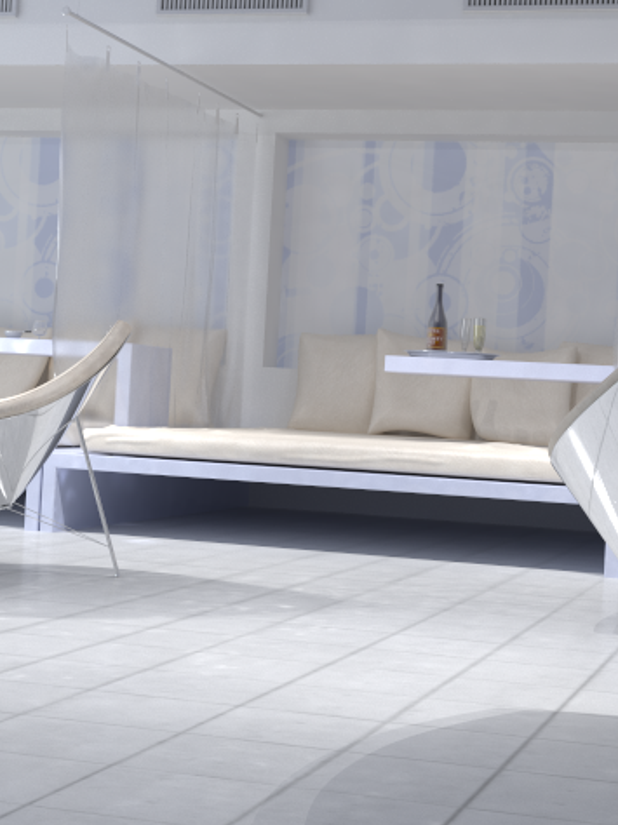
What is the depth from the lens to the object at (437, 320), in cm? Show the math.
Opposite edges: (438, 282), (436, 351)
True size parallel to the image plane: about 28.8 cm
Size in pixels = sqrt((438 - 436)^2 + (351 - 282)^2) = 69 px
Focal length: about 1540 px
Depth = focal length * true size / size in pixels = 1540 * 28.8 / 69 = 642.8 cm
